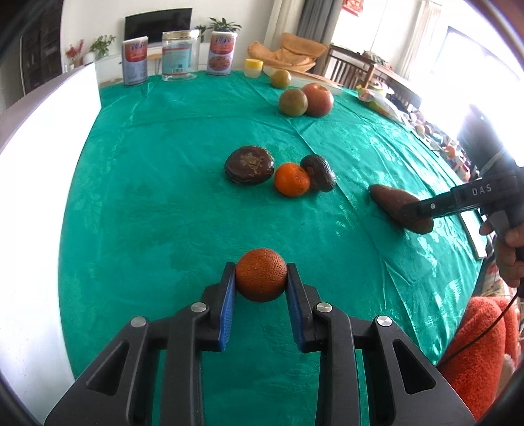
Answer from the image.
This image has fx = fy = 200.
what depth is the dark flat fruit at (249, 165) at Around 17.4 centimeters.
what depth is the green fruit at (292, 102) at Around 28.0 centimeters.
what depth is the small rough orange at Around 10.3 centimeters.
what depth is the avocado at Around 17.7 centimeters.
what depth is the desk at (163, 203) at Around 15.8 centimeters.
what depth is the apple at Around 29.3 centimeters.
